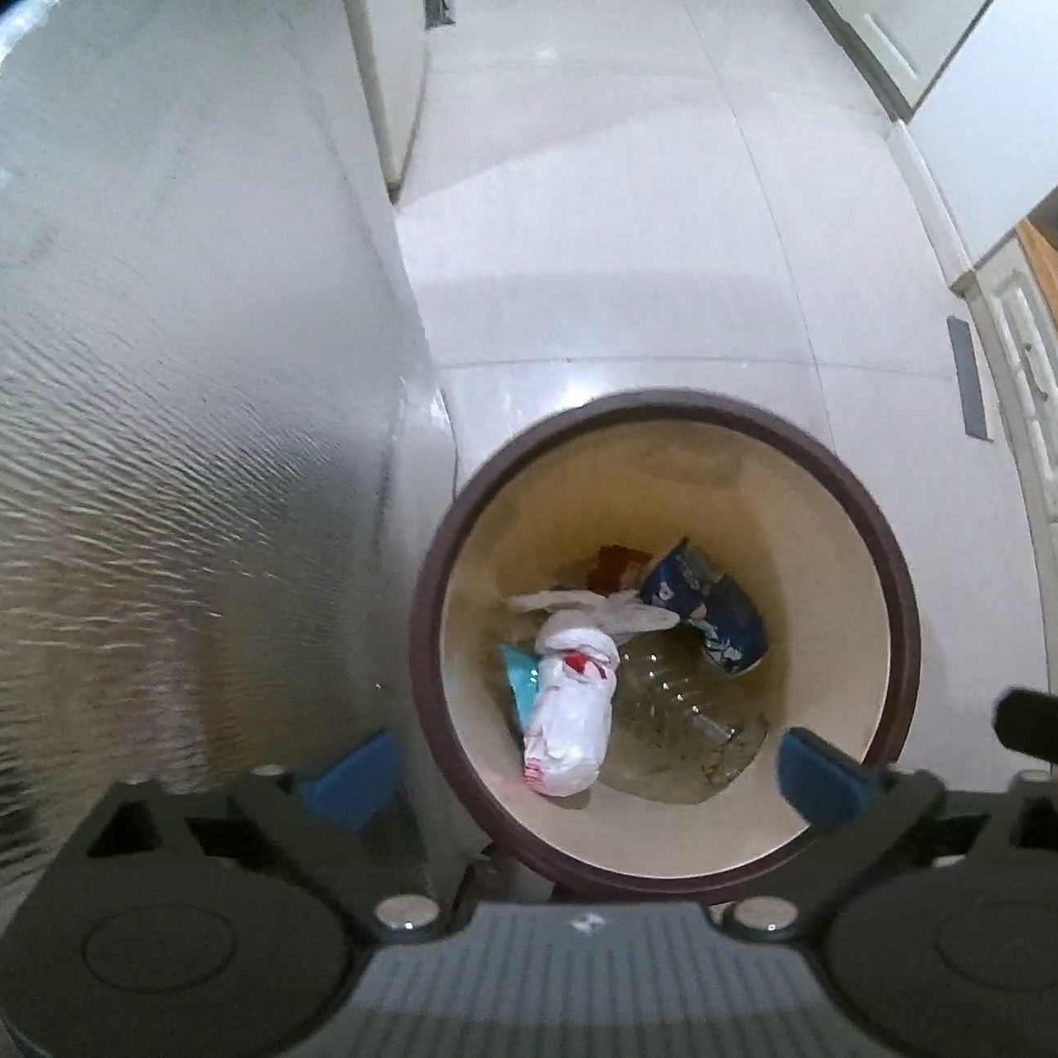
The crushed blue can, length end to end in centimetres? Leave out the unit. 10
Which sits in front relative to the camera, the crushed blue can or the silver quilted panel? silver quilted panel
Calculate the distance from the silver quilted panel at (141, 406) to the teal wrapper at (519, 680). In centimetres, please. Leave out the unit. 29
